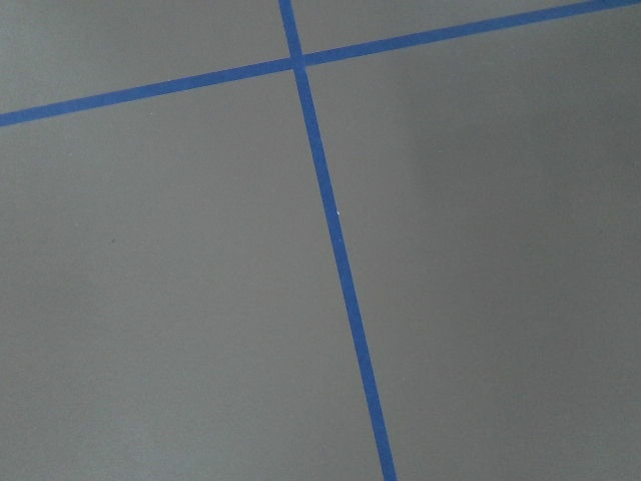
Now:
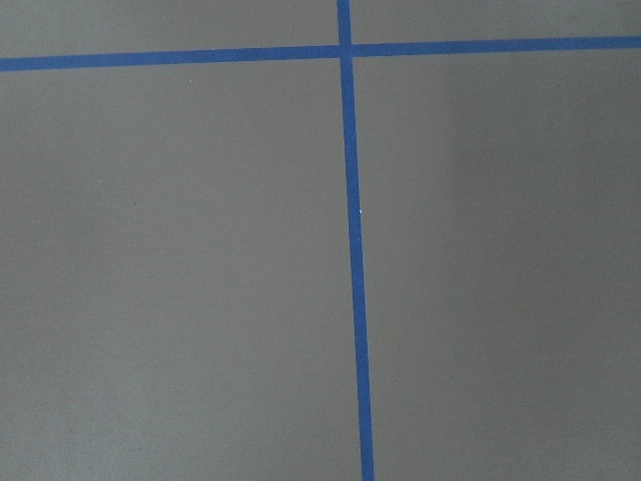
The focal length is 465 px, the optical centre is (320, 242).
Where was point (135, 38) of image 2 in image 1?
[93, 81]
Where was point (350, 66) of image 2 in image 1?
[304, 76]
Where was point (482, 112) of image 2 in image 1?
[439, 99]
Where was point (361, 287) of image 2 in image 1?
[350, 287]
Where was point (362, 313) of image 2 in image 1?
[356, 313]
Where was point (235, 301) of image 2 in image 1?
[228, 321]
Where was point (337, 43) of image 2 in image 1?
[288, 56]
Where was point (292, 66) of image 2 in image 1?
[249, 84]
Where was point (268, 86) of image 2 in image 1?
[228, 107]
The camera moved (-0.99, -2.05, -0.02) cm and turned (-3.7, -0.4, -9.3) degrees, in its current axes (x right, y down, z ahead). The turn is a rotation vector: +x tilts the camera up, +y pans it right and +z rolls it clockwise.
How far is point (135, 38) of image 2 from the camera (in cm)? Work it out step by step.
In image 1: (93, 81)
Lens distortion: small
Corrected for the turn = (93, 81) rotated by (3.7, 0.4, 9.3) degrees = (123, 12)
Parallax in y = 12 - 38 = -26 px
Pixels from centre = 12 - 242 = -230 px
Depth = (focal length * move down - pixels from centre * move ahead) / parallax = (465 * (-2.05) - (-230) * (-0.02)) / (-26) = (-953.25 - 4.6) / (-26) = -957.85 / (-26) = 36.8 cm
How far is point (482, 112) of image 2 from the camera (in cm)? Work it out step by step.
In image 1: (439, 99)
Lens distortion: small
Corrected for the turn = (439, 99) rotated by (3.7, 0.4, 9.3) degrees = (470, 87)
Parallax in y = 87 - 112 = -25 px
Pixels from centre = 87 - 242 = -155 px
Depth = (focal length * move down - pixels from centre * move ahead) / parallax = (465 * (-2.05) - (-155) * (-0.02)) / (-25) = (-953.25 - 3.1) / (-25) = -956.35 / (-25) = 38.3 cm
